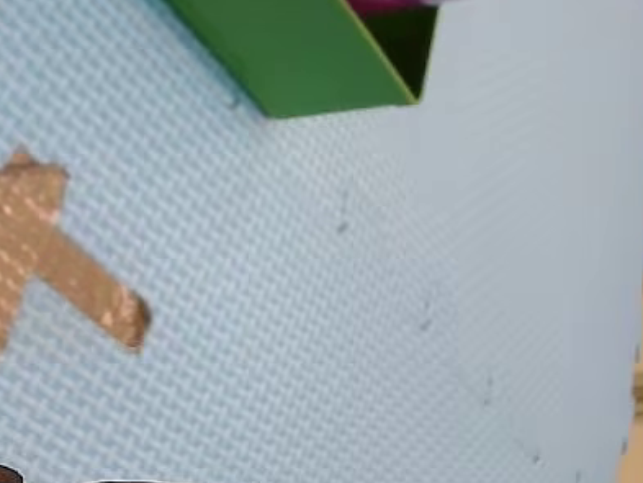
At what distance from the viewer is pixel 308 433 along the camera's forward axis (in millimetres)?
327

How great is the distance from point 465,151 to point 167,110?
0.529ft

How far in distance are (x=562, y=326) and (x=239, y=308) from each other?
0.221 meters

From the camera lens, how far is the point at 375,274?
362 millimetres

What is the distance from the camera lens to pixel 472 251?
419 millimetres

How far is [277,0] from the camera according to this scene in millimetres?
279

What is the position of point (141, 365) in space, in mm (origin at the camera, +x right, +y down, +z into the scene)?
(-41, 29, 273)

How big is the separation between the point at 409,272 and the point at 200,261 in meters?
0.104

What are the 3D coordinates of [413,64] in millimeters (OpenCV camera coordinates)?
(24, -46, 309)

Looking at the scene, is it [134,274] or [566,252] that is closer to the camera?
[134,274]

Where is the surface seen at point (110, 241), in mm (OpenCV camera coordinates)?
(-47, 0, 268)

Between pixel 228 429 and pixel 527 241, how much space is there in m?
0.200

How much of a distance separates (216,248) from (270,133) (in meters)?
0.041

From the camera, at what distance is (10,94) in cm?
24.5

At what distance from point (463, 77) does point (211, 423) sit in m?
0.188

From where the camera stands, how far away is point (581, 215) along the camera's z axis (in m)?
0.517

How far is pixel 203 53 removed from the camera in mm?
301

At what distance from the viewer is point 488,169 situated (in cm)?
43.6

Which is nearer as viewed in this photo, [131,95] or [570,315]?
[131,95]

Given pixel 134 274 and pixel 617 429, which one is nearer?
pixel 134 274

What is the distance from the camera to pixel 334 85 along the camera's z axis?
30.1cm
